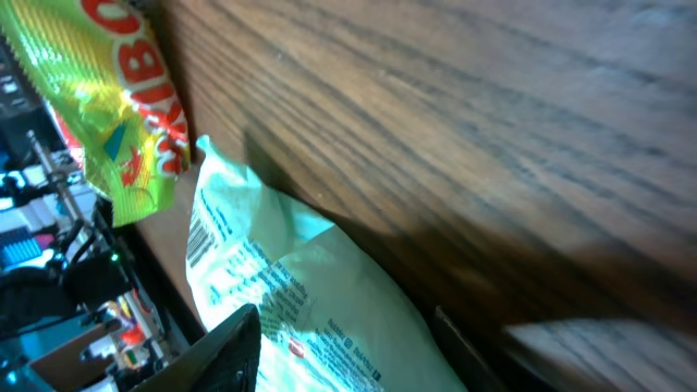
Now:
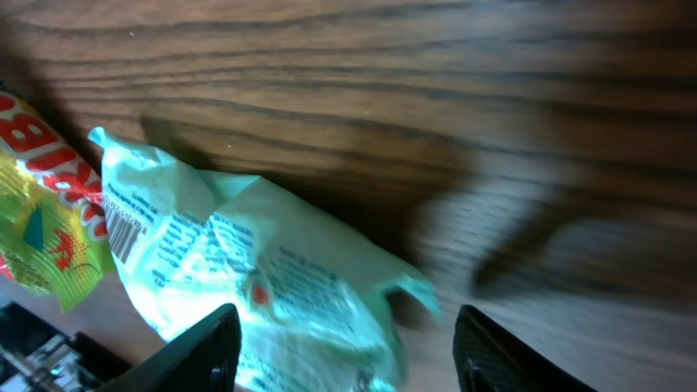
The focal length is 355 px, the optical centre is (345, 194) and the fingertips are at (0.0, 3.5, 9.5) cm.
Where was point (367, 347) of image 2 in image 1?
out of view
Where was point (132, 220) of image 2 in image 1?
[209, 231]
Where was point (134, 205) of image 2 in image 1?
[215, 218]
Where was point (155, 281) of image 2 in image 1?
[211, 296]
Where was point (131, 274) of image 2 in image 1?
[195, 281]
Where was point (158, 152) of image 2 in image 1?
[248, 172]
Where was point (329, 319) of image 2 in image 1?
out of view
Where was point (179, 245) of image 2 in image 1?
[240, 272]
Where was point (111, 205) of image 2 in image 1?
[197, 210]
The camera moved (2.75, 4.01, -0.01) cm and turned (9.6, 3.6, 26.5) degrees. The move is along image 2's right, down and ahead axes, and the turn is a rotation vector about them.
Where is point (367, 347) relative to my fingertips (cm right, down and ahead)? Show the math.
In image 1: out of view, so can't triangulate
Depth by eye ≈ 9.5 cm
Right of the camera = (x − centre x) × depth ÷ focal length = (367 − 345) × 9.5 ÷ 355 = 0.6 cm
Down from the camera = (y − centre y) × depth ÷ focal length = (347 − 194) × 9.5 ÷ 355 = 4.1 cm
Offset = (right, down, depth) − fingertips = (0.6, 4.1, 9.5) − (0.0, 3.5, 9.5) = (0.6, 0.6, 0.0) cm
Between the fingers? yes
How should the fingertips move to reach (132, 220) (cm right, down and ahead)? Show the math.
In image 1: (209, 231)
Lens distortion: small
With the camera's turn undone = (209, 231) rotated by (-9.6, -3.6, -26.5) degrees = (224, 360)
Disparity in y = 360 − 220 = 140 px
Pixels from centre = 360 − 194 = 166 px
Depth = (focal length × move down − pixels from centre × move ahead) ÷ disparity = (355 × 4.01 − 166 × (-0.01)) ÷ 140 = (1423.55 − (-1.66)) ÷ 140 = 1425.21 ÷ 140 = 10.2 cm
Right of the camera = (x − centre x) × depth ÷ focal length = (132 − 345) × 10.2 ÷ 355 = -6.1 cm
Down from the camera = (y − centre y) × depth ÷ focal length = (220 − 194) × 10.2 ÷ 355 = 0.7 cm
Offset = (right, down, depth) − fingertips = (-6.1, 0.7, 10.2) − (0.0, 3.5, 9.5) = (-6.1, -2.8, 0.7) cm
Between the fingers? no
